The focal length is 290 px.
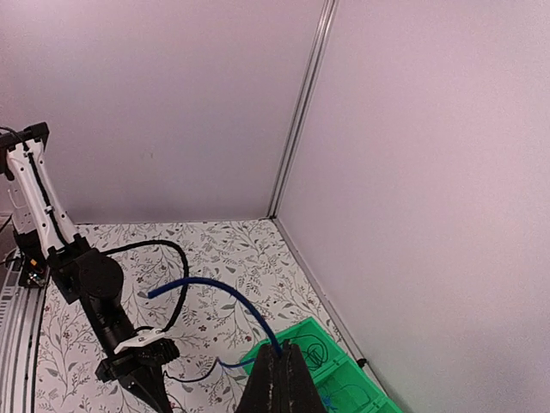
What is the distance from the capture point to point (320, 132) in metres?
0.82

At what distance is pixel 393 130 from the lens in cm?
57.2

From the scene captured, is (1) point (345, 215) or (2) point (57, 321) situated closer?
(2) point (57, 321)

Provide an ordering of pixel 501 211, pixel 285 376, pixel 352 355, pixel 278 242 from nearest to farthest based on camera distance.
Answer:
pixel 285 376, pixel 501 211, pixel 352 355, pixel 278 242

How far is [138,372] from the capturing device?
298mm

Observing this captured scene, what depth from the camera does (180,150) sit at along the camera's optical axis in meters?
0.83

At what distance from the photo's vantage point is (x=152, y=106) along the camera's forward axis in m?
0.73

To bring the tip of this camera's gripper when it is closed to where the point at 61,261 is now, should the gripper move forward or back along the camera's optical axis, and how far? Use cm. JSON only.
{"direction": "forward", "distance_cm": 23.8}

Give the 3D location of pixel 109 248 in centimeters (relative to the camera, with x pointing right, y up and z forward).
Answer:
(-46.5, -12.1, 72.1)

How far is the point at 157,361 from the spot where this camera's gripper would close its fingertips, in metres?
0.24

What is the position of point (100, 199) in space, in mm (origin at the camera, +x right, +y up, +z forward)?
(-554, 18, 813)

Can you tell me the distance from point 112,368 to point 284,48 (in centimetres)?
84.0

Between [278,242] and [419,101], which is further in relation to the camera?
[278,242]

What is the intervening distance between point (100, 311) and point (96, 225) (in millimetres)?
570

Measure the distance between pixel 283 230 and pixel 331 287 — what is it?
0.31m

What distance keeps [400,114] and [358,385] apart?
56.4cm

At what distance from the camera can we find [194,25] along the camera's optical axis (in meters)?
0.64

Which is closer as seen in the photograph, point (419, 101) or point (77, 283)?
point (77, 283)

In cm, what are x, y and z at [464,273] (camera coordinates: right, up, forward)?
(32.2, -11.7, 42.2)

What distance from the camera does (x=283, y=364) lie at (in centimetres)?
7.9

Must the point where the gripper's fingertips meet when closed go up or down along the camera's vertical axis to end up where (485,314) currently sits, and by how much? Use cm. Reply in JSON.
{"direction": "down", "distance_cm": 12.8}

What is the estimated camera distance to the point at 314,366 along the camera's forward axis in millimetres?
579

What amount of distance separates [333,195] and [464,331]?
479mm

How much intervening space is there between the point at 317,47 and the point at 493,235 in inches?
27.23

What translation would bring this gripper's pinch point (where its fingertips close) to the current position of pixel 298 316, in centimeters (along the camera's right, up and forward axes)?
(5.5, -22.8, 61.0)

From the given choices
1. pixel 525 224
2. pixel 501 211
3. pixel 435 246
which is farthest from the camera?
pixel 435 246

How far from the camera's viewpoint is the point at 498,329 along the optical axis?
349mm
